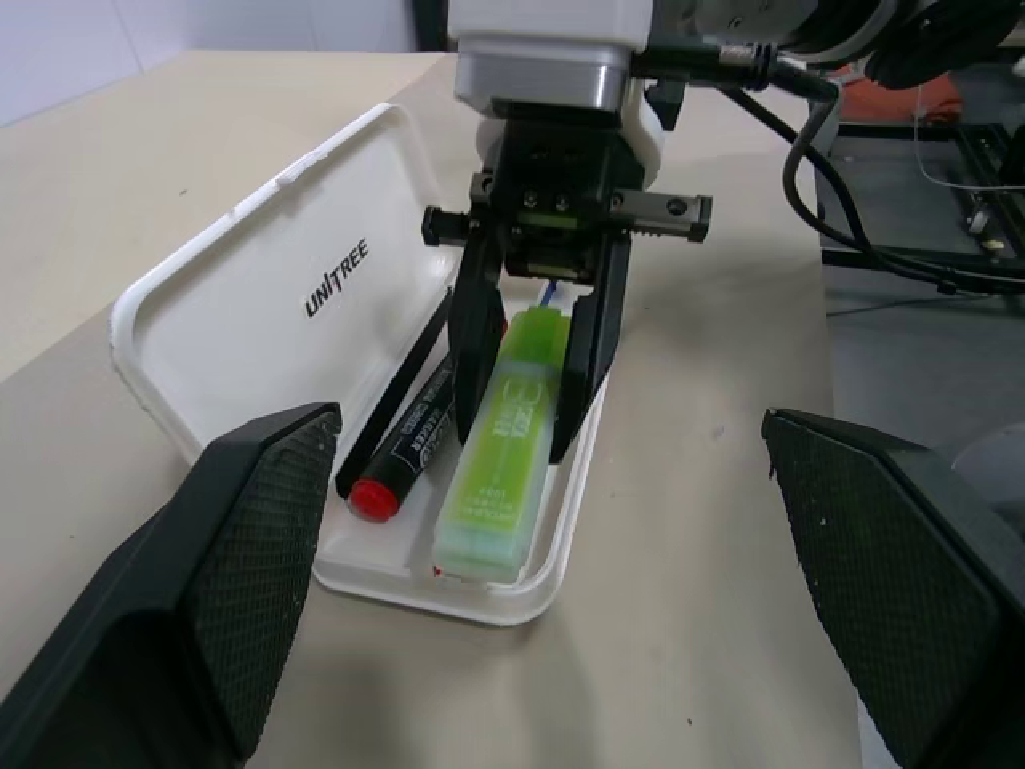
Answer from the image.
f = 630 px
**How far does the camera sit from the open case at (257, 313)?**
around 20.6 cm

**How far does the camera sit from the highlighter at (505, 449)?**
around 18.4 cm

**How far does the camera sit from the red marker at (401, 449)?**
around 23.4 cm

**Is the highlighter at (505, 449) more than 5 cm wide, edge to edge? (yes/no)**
no

